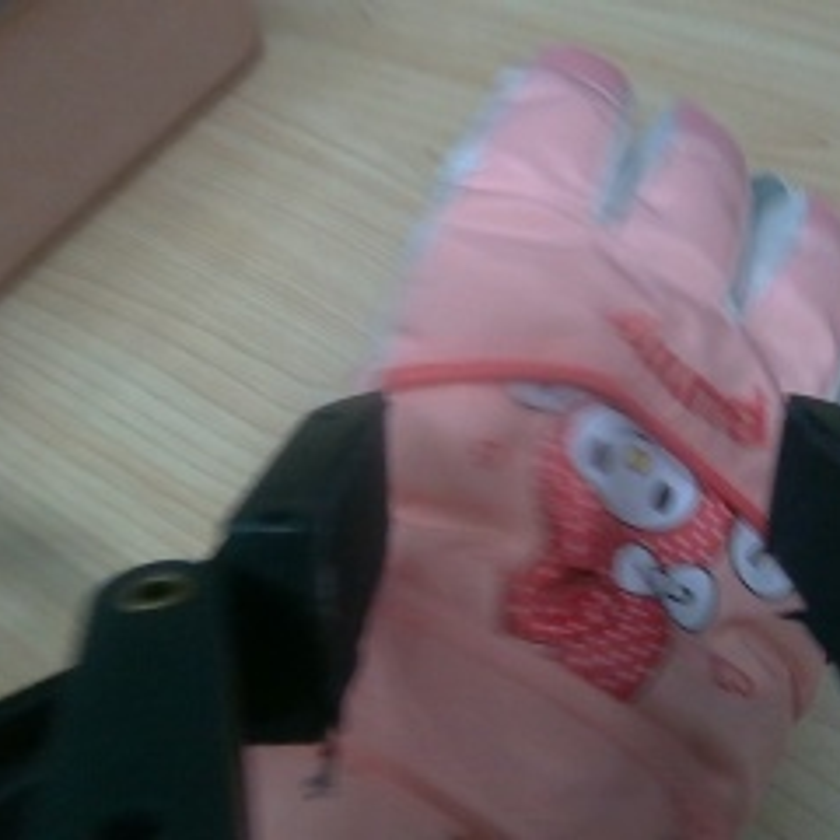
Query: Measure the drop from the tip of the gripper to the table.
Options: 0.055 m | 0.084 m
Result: 0.084 m
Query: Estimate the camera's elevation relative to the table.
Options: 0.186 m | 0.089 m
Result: 0.186 m
